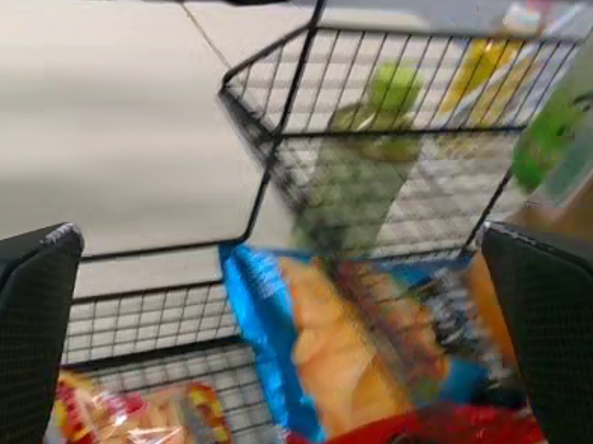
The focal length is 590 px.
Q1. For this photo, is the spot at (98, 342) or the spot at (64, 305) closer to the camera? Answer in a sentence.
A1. That's the spot at (64, 305).

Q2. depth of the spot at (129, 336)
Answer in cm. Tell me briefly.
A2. Estimated at 36.6 cm.

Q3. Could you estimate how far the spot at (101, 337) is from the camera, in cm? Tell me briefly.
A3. Somewhere near 36.0 cm.

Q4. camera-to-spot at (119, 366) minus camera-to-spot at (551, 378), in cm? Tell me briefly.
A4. 26.4 cm farther.

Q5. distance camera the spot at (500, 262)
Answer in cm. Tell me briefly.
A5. Estimated at 10.4 cm.

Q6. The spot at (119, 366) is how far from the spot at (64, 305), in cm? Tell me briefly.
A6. Just about 28.0 cm.

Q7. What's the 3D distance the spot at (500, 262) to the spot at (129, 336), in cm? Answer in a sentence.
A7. I get 30.4 cm.

